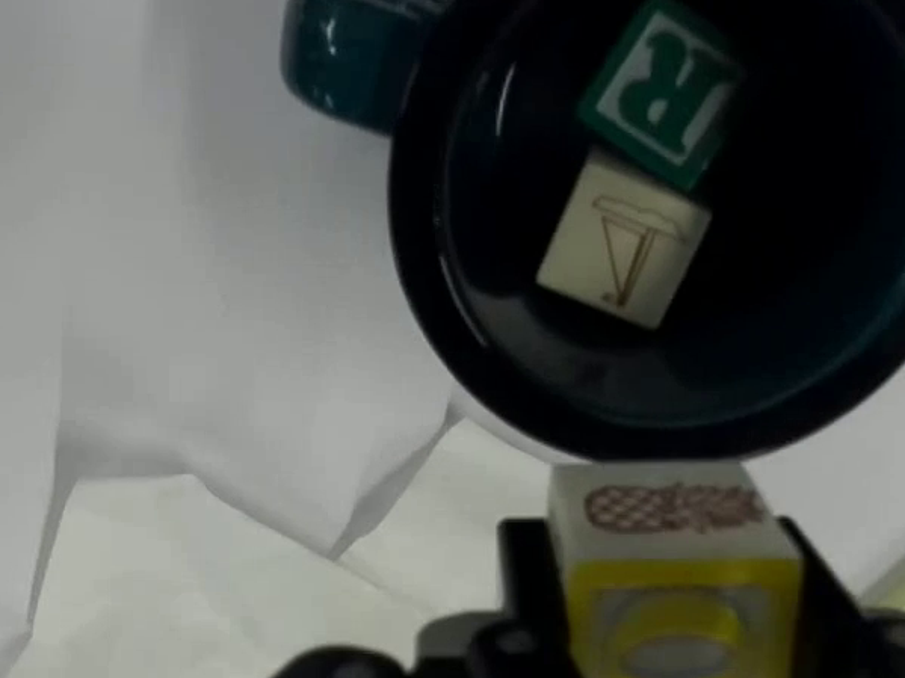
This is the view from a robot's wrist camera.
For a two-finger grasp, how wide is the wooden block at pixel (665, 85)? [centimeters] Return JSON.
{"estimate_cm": 2.8}
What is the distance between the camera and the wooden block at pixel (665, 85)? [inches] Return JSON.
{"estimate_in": 9.1}
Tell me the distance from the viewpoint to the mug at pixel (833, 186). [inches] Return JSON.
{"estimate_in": 9.2}
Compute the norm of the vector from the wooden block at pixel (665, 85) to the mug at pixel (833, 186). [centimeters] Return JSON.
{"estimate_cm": 4.2}
